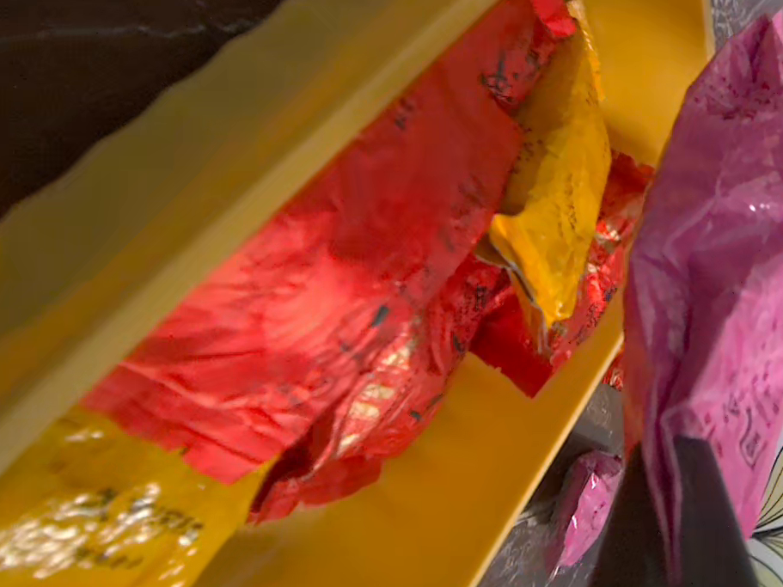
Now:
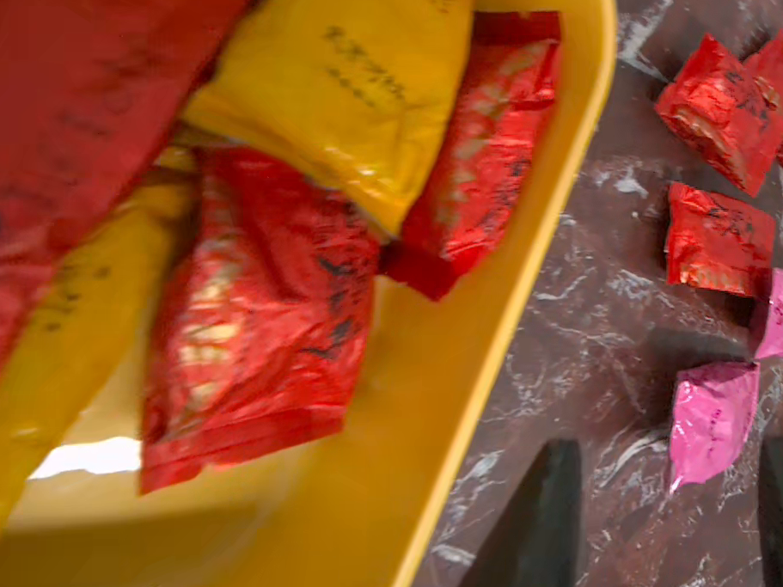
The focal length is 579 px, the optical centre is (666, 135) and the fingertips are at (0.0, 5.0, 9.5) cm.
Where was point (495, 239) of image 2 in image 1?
[573, 351]
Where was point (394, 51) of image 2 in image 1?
[585, 195]
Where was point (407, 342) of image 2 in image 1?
[465, 418]
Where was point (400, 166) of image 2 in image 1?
[566, 292]
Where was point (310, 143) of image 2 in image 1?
[535, 269]
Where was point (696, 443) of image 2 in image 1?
[582, 529]
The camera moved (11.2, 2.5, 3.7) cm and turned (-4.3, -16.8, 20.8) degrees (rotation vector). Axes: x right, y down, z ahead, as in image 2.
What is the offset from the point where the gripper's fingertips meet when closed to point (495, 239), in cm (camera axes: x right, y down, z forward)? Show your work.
In image 1: (573, 351)
Lens distortion: small
Without the rotation = (573, 351) rotated by (4.3, 16.8, -20.8) degrees = (815, 294)
Disparity in x = 815 - 495 = 320 px
Pixels from centre = 815 - 666 = 149 px
Depth = (focal length · move right - pixels from centre · move ahead) / disparity = (579 · 11.2 - 149 · 3.7) / 320 = (6484.8 - 551.3) / 320 = 5933.5 / 320 = 18.5 cm
Right of the camera ≈ -5.5 cm
Down from the camera ≈ 3.1 cm
Offset = (right, down, depth) - fingertips = (-5.5, 3.1, 18.5) - (0.0, 5.0, 9.5) = (-5.5, -1.9, 9.0) cm
Between the fingers? no
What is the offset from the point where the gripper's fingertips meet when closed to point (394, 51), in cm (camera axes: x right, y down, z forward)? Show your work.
In image 1: (585, 195)
Lens distortion: small
Without the rotation = (585, 195) rotated by (4.3, 16.8, -20.8) degrees = (771, 146)
Disparity in x = 771 - 394 = 377 px
Pixels from centre = 771 - 666 = 105 px
Depth = (focal length · move right - pixels from centre · move ahead) / disparity = (579 · 11.2 - 105 · 3.7) / 377 = (6484.8 - 388.5) / 377 = 6096.3 / 377 = 16.2 cm
Right of the camera ≈ -7.6 cm
Down from the camera ≈ -2.2 cm
Offset = (right, down, depth) - fingertips = (-7.6, -2.2, 16.2) - (0.0, 5.0, 9.5) = (-7.6, -7.2, 6.7) cm
Between the fingers? no
